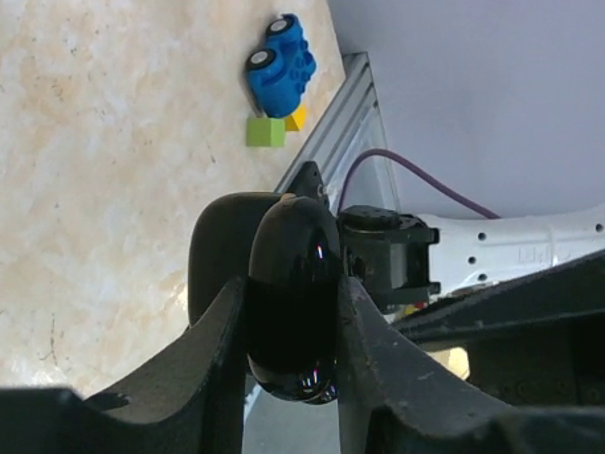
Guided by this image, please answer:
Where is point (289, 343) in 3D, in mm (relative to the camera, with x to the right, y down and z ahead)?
(-3, 28, 138)

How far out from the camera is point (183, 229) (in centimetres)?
44.4

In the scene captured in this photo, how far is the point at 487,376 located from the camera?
0.207 meters

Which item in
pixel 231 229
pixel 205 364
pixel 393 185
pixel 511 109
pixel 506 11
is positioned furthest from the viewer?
pixel 393 185

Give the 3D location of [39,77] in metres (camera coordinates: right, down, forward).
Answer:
(-0.149, -0.085, 0.319)

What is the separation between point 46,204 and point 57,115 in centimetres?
5.2

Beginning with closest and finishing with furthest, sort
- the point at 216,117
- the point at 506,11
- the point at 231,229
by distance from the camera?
the point at 231,229, the point at 216,117, the point at 506,11

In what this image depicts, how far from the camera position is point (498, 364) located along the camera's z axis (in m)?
0.205

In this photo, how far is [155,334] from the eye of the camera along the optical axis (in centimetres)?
42.2

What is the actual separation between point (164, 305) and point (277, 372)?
306 mm

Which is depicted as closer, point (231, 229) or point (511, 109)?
point (231, 229)

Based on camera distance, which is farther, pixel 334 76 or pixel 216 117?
pixel 334 76

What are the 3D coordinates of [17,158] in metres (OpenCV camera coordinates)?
(-0.157, -0.038, 0.311)

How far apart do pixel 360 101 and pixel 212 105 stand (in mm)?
327

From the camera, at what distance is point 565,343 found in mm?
197

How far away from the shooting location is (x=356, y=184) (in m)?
0.752

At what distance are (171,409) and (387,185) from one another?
0.806 m

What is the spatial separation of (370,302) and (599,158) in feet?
2.349

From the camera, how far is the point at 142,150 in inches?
15.64

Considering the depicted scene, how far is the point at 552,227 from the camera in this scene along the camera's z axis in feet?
1.604

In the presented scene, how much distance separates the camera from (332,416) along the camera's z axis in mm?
718

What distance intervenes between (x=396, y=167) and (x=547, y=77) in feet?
0.816

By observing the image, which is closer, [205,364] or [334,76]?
[205,364]
